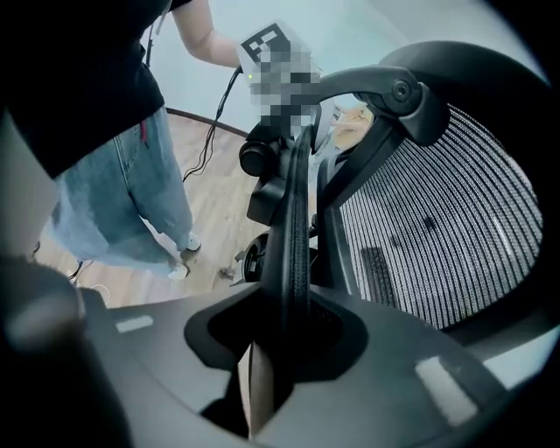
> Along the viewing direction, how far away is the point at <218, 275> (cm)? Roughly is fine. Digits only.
87
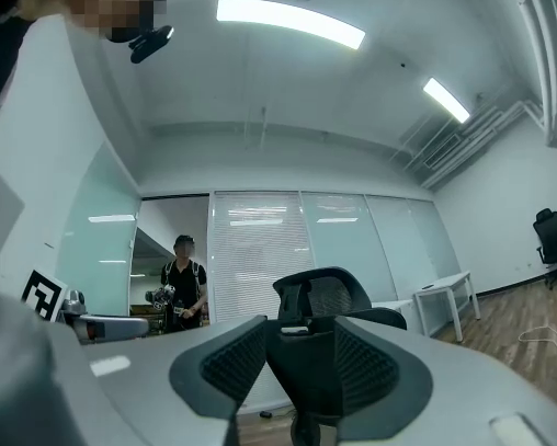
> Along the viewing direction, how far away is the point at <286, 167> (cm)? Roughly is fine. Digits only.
229
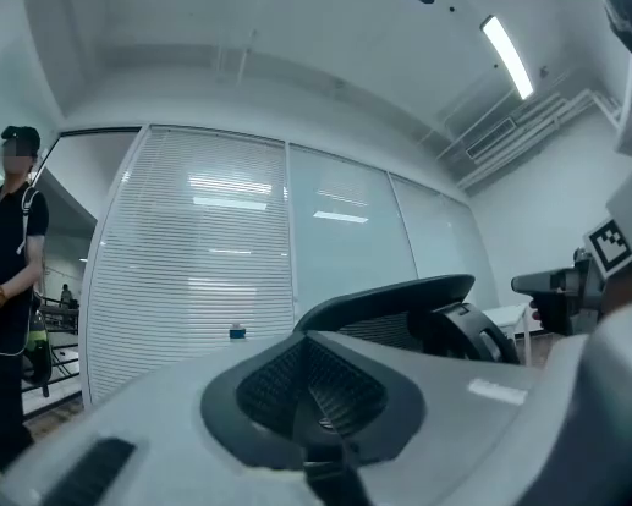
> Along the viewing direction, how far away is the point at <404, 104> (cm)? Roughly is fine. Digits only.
184
